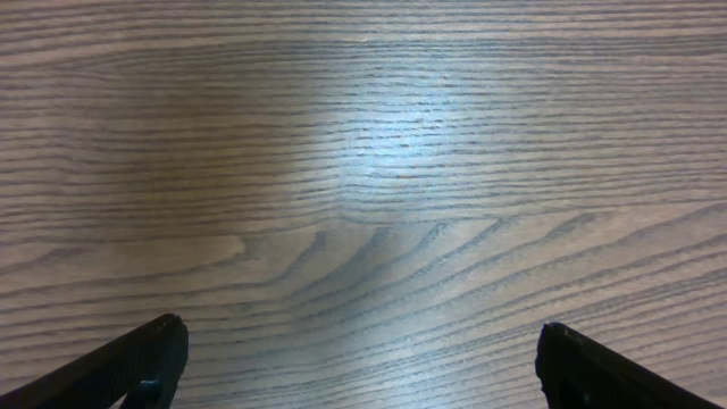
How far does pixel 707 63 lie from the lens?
19.8 centimetres

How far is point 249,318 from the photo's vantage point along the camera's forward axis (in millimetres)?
185

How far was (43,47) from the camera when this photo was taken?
15.7cm

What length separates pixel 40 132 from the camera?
0.161 m

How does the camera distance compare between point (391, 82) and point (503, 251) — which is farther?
point (503, 251)

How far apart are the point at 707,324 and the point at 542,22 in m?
0.206

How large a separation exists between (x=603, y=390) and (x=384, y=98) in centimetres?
14.4

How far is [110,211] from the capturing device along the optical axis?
0.556 ft

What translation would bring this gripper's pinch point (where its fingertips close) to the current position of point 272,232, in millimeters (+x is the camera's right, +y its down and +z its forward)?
(-45, -20, 85)

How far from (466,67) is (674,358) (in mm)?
216

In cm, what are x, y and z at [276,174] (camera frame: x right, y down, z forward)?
(-4.2, -1.5, 17.7)

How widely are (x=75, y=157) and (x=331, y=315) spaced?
14.0 cm

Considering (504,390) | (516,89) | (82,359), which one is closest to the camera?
(82,359)

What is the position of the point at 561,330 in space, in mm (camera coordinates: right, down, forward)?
(46, 29, 86)

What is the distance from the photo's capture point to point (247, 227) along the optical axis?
0.586ft

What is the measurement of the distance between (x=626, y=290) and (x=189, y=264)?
239 mm

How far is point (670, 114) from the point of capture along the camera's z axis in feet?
0.654

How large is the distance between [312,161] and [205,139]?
5.1 cm

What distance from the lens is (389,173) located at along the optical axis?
18.4cm

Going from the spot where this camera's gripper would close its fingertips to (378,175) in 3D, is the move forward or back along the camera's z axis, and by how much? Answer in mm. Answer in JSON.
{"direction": "forward", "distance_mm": 88}

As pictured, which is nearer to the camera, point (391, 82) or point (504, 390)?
point (391, 82)

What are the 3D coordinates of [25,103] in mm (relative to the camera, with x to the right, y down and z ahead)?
(-148, -44, 159)

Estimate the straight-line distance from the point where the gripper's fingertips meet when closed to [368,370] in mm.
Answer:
116

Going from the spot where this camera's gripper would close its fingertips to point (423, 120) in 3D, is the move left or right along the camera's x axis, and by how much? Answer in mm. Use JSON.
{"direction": "right", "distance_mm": 30}

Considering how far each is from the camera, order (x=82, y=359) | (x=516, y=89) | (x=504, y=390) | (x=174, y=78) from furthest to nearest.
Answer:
(x=504, y=390) → (x=516, y=89) → (x=174, y=78) → (x=82, y=359)

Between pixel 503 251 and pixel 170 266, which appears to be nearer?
pixel 170 266

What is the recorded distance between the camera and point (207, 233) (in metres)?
0.176
